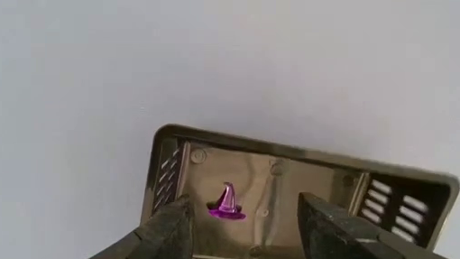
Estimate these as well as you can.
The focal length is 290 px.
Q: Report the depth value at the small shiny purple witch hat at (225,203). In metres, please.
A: It's about 0.185 m away.
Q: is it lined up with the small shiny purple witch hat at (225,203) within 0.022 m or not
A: no
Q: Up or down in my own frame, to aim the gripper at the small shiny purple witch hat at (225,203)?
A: Move down.
